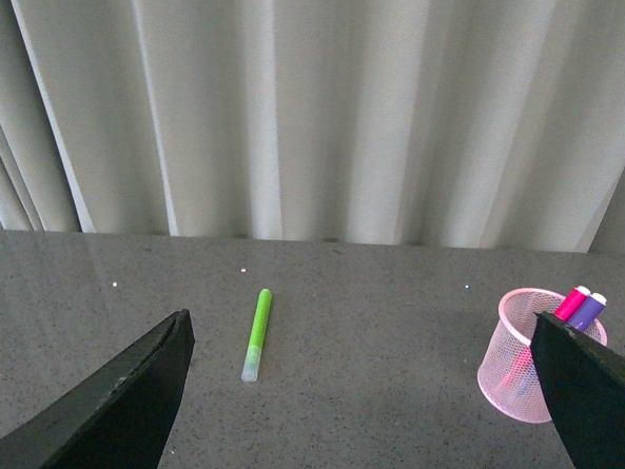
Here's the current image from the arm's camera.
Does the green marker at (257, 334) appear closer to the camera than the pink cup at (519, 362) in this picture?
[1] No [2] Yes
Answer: 1
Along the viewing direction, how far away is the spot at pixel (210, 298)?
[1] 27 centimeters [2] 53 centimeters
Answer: 2
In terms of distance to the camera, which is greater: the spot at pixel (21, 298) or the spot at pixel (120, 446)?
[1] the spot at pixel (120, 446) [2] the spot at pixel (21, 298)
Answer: 2
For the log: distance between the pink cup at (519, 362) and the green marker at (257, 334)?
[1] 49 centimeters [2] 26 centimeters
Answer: 2
